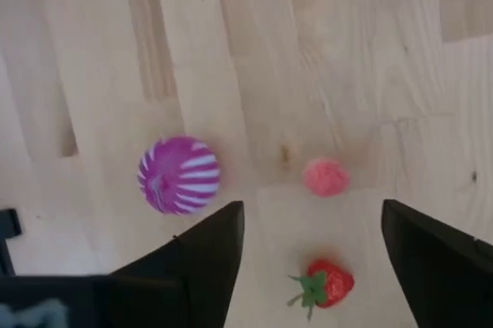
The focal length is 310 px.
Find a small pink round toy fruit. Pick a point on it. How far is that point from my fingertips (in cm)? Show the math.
Where the fingertips would meet: at (312, 212), depth: about 10.9 cm
Small pink round toy fruit: at (178, 173), depth: about 19.1 cm
Ahead = object depth - fingertip depth = 19.1 - 10.9 = 8.2 cm
Right of the fingertips: about -7.6 cm
Down from the fingertips: about -1.0 cm
Total distance = sqrt(ahead^2 + right^2 + down^2) = sqrt(8.2^2 + (-7.6)^2 + (-1.0)^2) = 11.2 cm
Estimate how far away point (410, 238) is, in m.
0.084
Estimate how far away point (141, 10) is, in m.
0.221
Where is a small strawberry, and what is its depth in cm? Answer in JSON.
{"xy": [326, 282], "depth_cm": 20.8}
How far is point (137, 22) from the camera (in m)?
0.222
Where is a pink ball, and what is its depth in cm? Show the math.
Location: (326, 177)
Opposite edges: (303, 177), (349, 177)
Size in the image = 349 - 303 = 46 px
True size: about 3.1 cm
Distance = focal length * true size / size in the image = 310 * 3.1 / 46 = 20.9 cm
